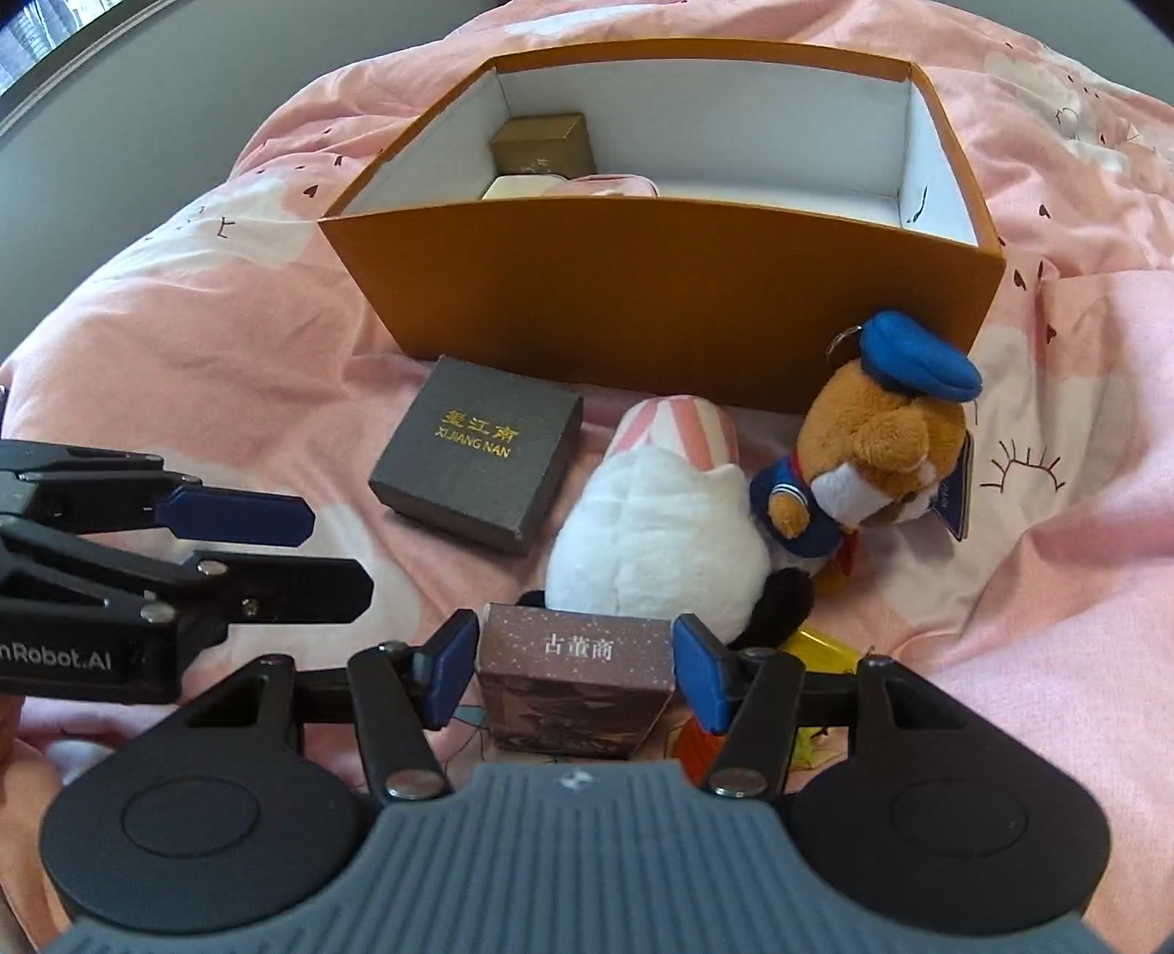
At which pixel can you see the blue cap, and how far away, in inches? -> 917,356, 6.0 inches
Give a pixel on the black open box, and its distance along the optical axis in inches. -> Not in view
Where in the image do you see a brown card box, and how far from the camera (in inches)? -> 579,682, 5.2 inches
